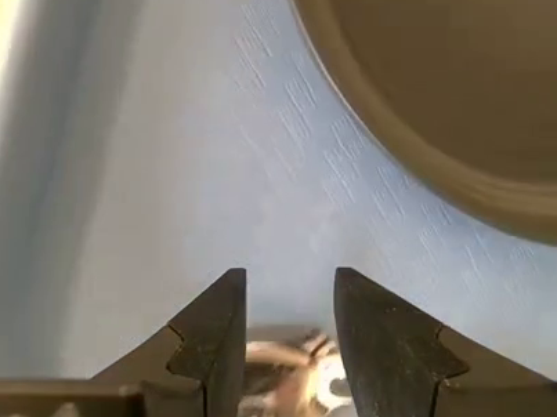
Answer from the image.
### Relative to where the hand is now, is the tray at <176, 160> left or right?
left

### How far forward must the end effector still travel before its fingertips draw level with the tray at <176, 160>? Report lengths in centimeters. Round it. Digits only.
8

